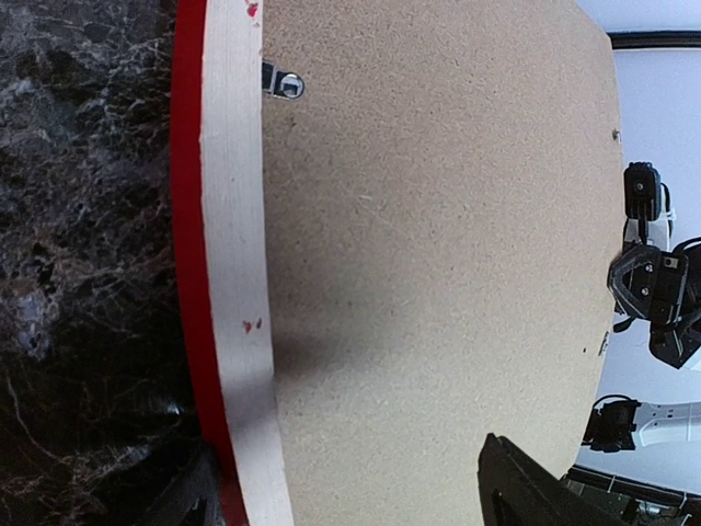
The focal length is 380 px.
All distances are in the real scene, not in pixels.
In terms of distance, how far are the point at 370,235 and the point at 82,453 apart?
103 millimetres

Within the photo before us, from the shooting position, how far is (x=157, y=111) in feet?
0.264

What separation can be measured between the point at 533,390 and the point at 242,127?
0.709ft

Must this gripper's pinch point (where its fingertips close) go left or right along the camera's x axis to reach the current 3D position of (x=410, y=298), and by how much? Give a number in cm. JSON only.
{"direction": "right", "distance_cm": 2.1}

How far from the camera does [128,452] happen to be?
8.2 centimetres

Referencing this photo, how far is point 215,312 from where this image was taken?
0.080 meters

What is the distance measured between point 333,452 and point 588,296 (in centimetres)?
22.9

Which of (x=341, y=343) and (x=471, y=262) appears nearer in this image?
(x=341, y=343)

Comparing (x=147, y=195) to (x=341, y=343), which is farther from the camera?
(x=341, y=343)

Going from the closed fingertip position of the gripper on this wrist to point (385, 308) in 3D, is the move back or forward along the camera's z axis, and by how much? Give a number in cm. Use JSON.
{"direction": "forward", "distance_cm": 2.6}

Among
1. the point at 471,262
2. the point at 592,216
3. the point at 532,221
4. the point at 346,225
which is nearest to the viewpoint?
the point at 346,225

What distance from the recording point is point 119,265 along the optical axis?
7.9 centimetres

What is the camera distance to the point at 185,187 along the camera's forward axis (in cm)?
7.9

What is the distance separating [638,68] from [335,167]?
2.989 feet

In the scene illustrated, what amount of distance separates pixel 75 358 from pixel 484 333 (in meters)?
0.153

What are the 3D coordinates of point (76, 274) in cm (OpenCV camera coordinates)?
(-6.1, 0.2, 7.2)

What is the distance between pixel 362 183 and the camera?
108 millimetres

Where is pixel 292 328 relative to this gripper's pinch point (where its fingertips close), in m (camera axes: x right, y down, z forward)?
(-0.015, -0.037, 0.007)

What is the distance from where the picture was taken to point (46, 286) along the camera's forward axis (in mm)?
67

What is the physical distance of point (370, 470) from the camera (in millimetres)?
126

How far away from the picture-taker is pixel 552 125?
0.585ft

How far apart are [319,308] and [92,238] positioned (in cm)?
6.2

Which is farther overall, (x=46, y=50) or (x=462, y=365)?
(x=462, y=365)

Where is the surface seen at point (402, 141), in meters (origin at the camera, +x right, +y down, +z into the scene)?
(0.020, -0.039, 0.116)

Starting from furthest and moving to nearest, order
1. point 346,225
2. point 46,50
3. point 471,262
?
point 471,262 > point 346,225 > point 46,50

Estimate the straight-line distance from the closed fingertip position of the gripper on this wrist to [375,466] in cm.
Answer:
4.2

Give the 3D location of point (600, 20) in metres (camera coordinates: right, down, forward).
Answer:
(0.532, -0.500, 0.526)
